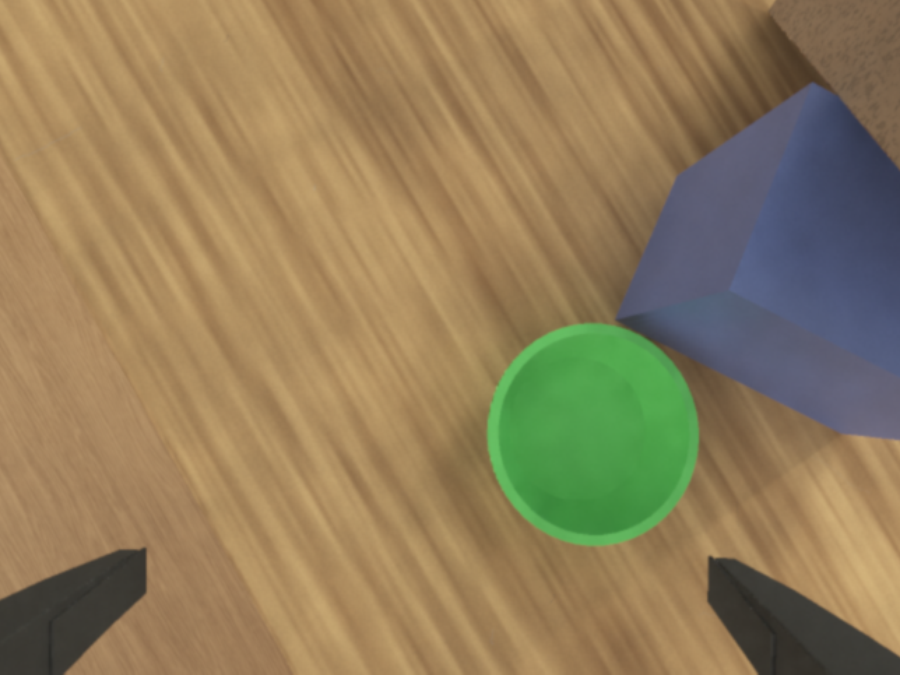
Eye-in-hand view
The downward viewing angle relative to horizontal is 83 deg.
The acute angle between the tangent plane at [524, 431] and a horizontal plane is 0 deg.
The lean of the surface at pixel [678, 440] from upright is 13 deg.
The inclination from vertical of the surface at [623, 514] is 19 deg.
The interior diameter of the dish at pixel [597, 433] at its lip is 6 cm.
